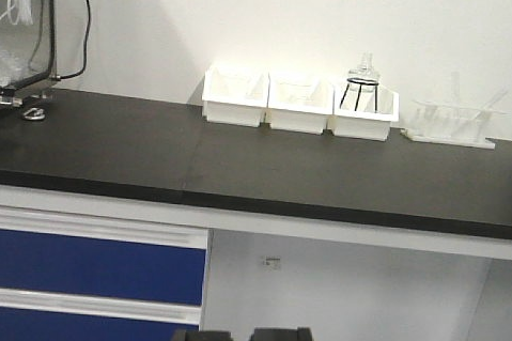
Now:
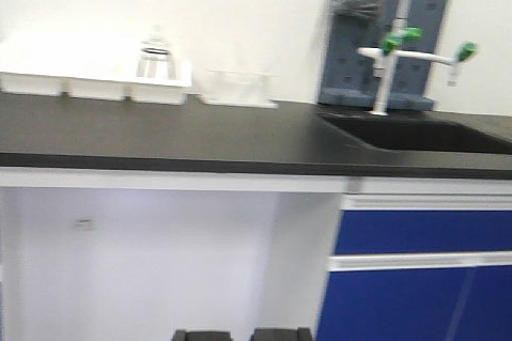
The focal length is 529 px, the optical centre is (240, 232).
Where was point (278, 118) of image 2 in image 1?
[500, 162]
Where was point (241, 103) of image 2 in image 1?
[453, 141]
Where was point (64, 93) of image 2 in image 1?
[264, 124]
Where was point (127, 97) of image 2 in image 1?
[328, 131]
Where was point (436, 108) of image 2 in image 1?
out of view
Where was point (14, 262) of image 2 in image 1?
[205, 300]
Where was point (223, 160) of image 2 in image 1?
[463, 219]
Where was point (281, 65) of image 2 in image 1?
[502, 99]
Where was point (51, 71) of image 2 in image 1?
[256, 101]
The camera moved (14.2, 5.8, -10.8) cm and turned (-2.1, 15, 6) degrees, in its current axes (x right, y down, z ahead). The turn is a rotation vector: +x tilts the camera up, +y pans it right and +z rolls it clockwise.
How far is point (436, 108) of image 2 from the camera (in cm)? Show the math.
Match in image 1: out of view, so can't triangulate
Depth by eye ≈ 189.7 cm
